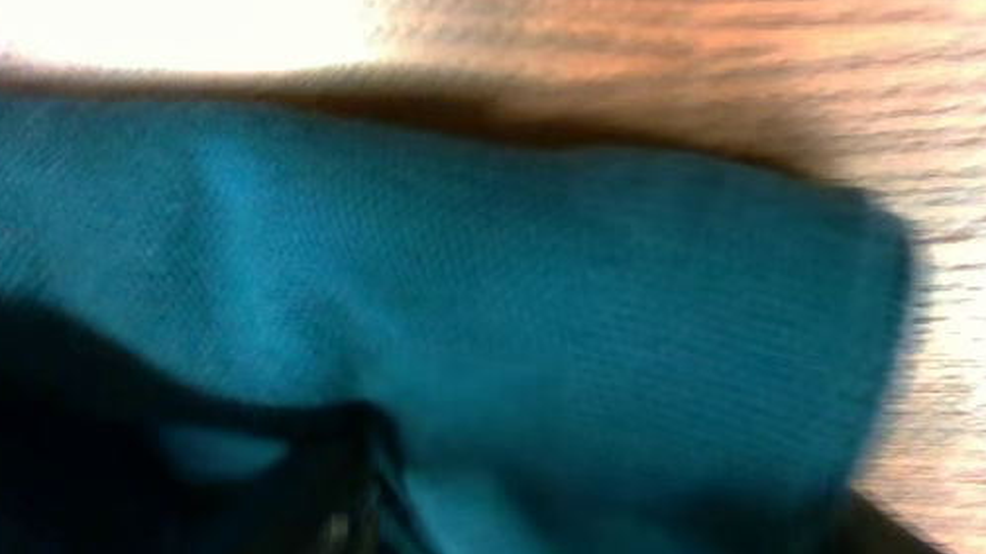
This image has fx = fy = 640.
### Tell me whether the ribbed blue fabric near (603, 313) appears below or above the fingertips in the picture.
Above.

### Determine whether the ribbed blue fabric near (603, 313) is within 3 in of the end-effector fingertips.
Yes.

